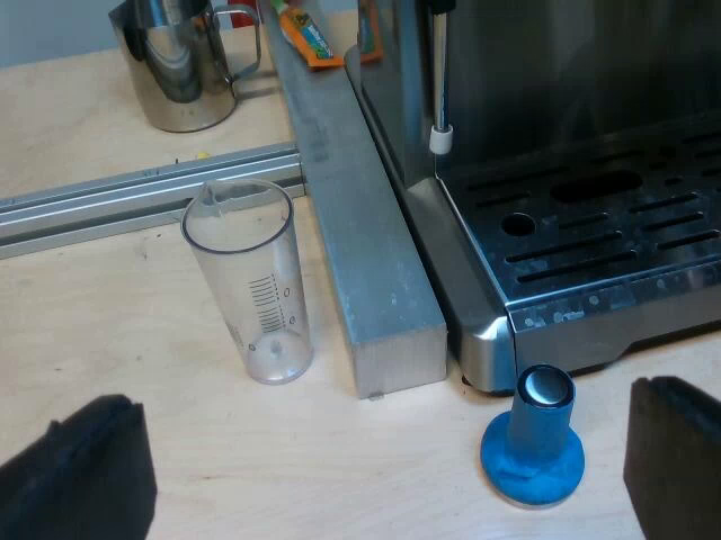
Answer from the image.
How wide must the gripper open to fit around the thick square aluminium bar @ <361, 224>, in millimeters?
51 millimeters
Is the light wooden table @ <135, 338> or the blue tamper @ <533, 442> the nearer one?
The blue tamper
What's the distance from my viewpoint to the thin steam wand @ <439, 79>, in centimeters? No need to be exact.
37 centimeters
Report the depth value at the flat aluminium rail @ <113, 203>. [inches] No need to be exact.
19 inches
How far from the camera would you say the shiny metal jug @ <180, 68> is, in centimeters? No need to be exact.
54 centimeters
